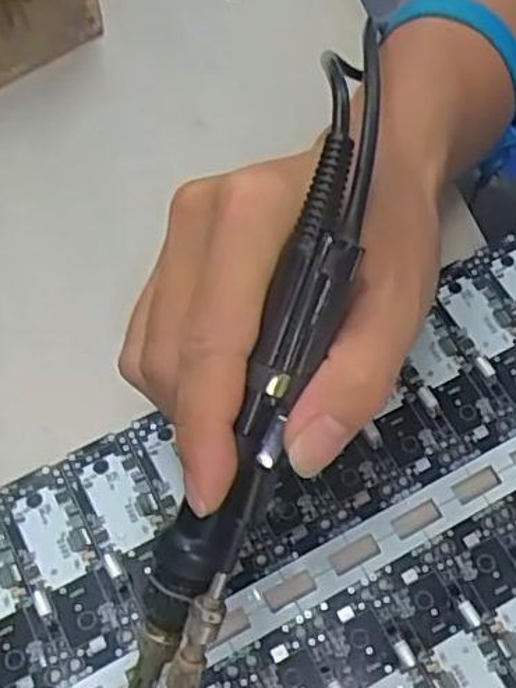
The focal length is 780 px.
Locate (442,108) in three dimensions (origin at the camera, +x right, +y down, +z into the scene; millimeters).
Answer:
(69, -87, 293)

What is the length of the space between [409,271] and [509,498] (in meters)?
0.11

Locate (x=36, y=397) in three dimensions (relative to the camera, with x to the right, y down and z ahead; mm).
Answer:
(-91, 23, 329)

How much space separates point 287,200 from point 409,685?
0.17m

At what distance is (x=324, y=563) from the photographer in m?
0.28

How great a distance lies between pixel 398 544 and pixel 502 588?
42 millimetres

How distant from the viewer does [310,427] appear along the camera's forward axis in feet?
0.70

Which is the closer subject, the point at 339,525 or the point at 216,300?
the point at 216,300

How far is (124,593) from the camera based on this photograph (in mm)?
284

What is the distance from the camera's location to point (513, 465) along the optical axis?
0.977 feet

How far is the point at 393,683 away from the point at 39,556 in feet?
0.45

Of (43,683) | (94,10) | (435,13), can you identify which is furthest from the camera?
(94,10)

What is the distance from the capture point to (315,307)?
21.8 centimetres

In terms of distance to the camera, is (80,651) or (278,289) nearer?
(278,289)

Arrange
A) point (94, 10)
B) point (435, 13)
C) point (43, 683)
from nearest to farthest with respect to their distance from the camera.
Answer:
point (43, 683)
point (435, 13)
point (94, 10)

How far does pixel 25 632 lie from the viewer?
11.03 inches

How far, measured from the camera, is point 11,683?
0.27m

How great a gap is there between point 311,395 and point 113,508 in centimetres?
12.2

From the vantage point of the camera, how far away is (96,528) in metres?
0.30

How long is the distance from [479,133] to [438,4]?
0.181 ft

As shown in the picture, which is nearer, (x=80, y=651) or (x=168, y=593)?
(x=168, y=593)

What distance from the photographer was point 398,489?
0.973 ft

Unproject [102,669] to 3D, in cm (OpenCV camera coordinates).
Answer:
(-5.5, 11.5, 27.3)
